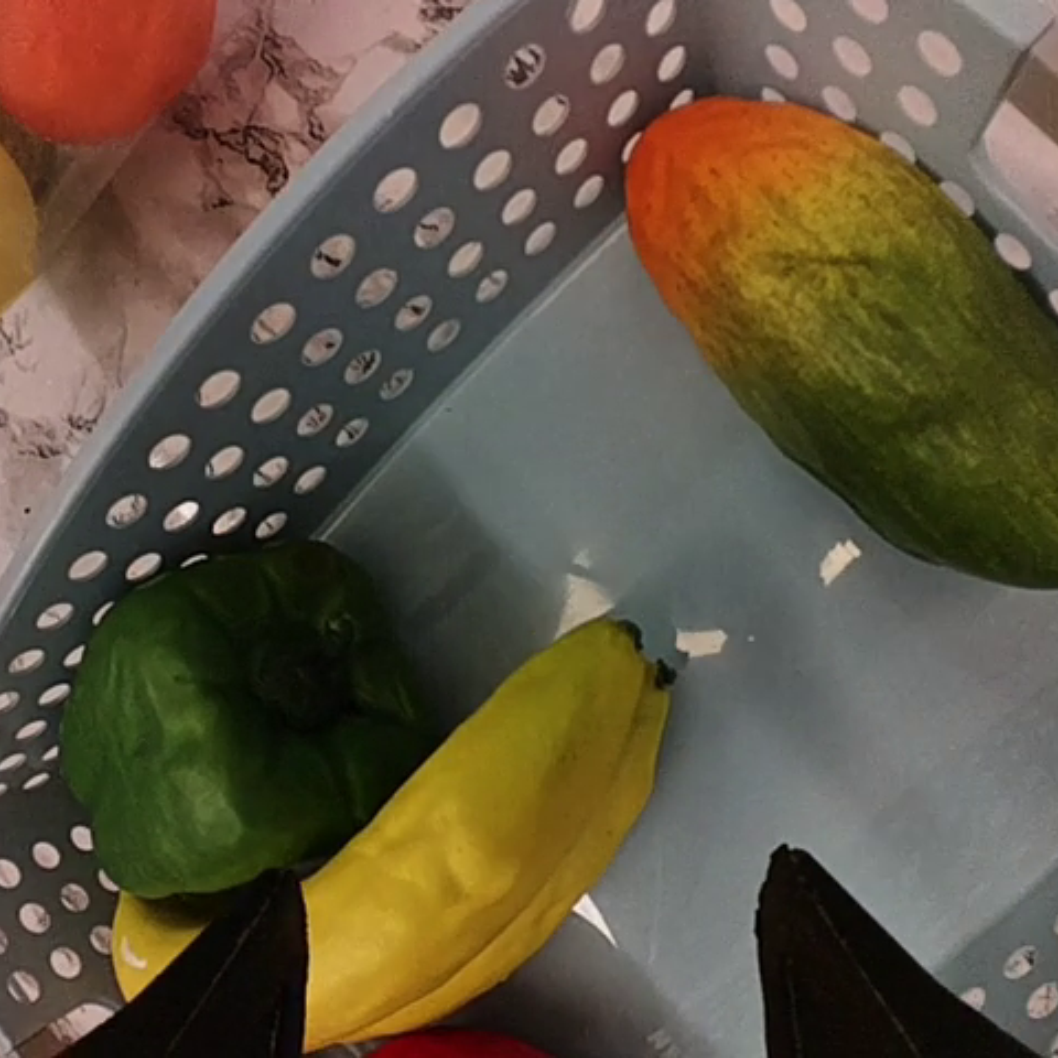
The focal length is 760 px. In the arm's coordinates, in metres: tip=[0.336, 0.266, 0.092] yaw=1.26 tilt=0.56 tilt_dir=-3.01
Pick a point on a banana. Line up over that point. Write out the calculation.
Banana: at (470, 849)
Spot straight below the gripper: (565, 840)
Offset right in the picture ≈ -0.015 m
Offset up in the picture ≈ 0.000 m
Picture right, in the arm's axes = (cos(yaw), sin(yaw)) = (cos(1.26), sin(1.26)) = (0.306, 0.952)
Picture up, in the arm's axes = (-sin(yaw), cos(yaw)) = (-0.952, 0.306)
Move = offset right * picture right + offset up * picture up = -0.015 * (0.306, 0.952) + 0.000 * (-0.952, 0.306) = (-0.005, -0.014) m
Target = tip + move = (0.336, 0.266) + (-0.005, -0.014) = (0.331, 0.252) m
Distance to move = sqrt((-0.005)^2 + (-0.014)^2) = 0.015 m
Lined up before the move (within 0.02 m)? 0.015 < 0.02, so yes
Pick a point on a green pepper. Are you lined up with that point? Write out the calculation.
Green pepper: at (225, 717)
Spot straight below the gripper: (565, 840)
Offset right in the picture ≈ -0.061 m
Offset up in the picture ≈ 0.018 m
Picture right, in the arm's axes = (cos(yaw), sin(yaw)) = (cos(1.26), sin(1.26)) = (0.306, 0.952)
Picture up, in the arm's axes = (-sin(yaw), cos(yaw)) = (-0.952, 0.306)
Move = offset right * picture right + offset up * picture up = -0.061 * (0.306, 0.952) + 0.018 * (-0.952, 0.306) = (-0.036, -0.053) m
Target = tip + move = (0.336, 0.266) + (-0.036, -0.053) = (0.300, 0.213) m
Distance to move = sqrt((-0.036)^2 + (-0.053)^2) = 0.064 m
Lined up (within 0.02 m)? 0.064 >= 0.02, so no
